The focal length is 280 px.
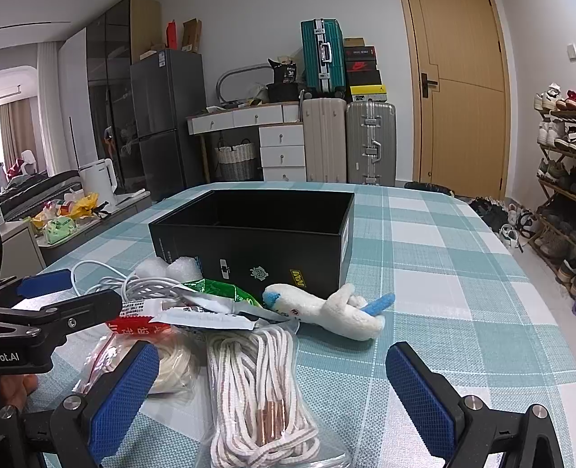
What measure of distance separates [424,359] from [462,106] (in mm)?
2416

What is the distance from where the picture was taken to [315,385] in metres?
0.155

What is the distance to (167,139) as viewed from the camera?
2.092 meters

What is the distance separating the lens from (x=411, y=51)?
1750 millimetres

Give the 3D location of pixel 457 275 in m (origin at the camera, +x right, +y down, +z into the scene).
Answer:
(0.185, 0.040, 0.256)

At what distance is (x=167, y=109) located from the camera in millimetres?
2046

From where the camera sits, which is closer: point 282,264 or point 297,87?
point 282,264

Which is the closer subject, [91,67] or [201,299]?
[201,299]

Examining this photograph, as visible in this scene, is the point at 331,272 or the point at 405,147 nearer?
the point at 331,272

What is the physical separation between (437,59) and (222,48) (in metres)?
1.917

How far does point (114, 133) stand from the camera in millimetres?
2340

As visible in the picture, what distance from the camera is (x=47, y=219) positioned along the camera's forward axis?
2.523 ft

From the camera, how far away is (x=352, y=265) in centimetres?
29.0

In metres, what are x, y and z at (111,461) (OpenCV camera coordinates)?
(-0.103, 0.130, 0.093)

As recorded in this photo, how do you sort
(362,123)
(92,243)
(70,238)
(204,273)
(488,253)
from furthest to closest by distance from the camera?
1. (362,123)
2. (70,238)
3. (92,243)
4. (488,253)
5. (204,273)

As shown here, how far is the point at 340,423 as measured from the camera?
126mm

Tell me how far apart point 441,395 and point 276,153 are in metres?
2.020

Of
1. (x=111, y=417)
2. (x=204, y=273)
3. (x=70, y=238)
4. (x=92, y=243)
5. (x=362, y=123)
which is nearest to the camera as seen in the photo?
(x=111, y=417)

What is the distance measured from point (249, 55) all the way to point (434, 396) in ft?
8.894

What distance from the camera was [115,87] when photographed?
213.3 centimetres

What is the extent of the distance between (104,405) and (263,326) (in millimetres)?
123

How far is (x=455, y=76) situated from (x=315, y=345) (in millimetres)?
2494

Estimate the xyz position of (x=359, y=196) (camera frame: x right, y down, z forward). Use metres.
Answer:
(0.140, -0.074, 0.528)
